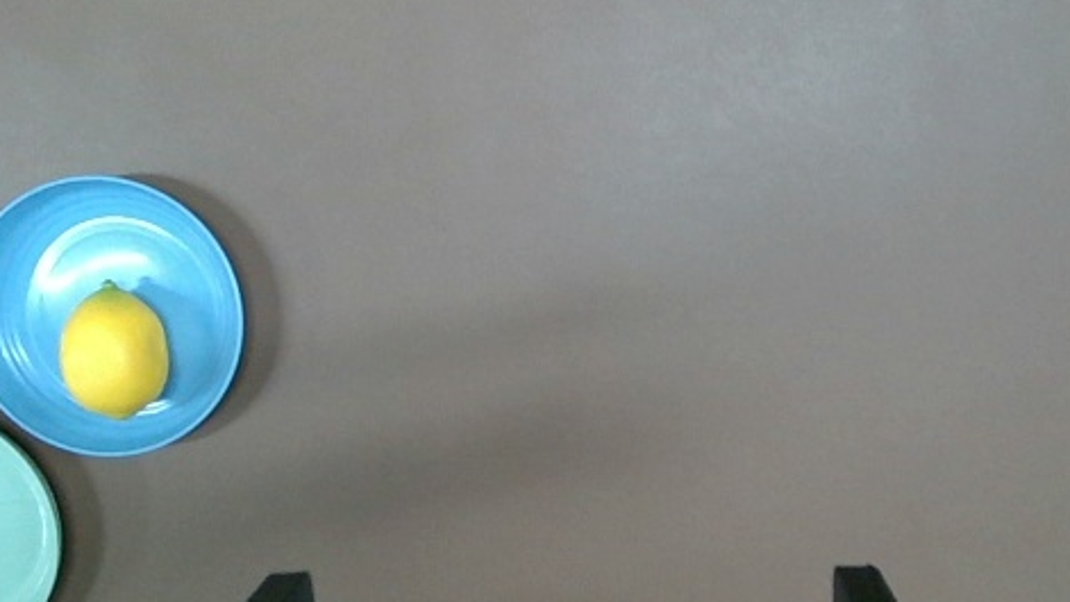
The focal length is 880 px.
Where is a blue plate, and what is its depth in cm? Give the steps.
Pixel: (80, 232)
Endpoints: (102, 178), (102, 455)
Size in pixels = 455 - 178 = 277 px
Real size ≈ 19.7 cm
Distance = focal length × real size / size in pixels = 880 × 19.7 / 277 = 62.6 cm
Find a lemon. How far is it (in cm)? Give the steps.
Pixel: (112, 346)
Endpoints: (73, 313), (156, 397)
Size in pixels = √((156 - 73)² + (397 - 313)²) = 118 px
Real size ≈ 7.6 cm
Distance = focal length × real size / size in pixels = 880 × 7.6 / 118 = 56.7 cm
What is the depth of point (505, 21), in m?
0.608
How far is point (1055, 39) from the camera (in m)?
0.603
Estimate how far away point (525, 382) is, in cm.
63.3
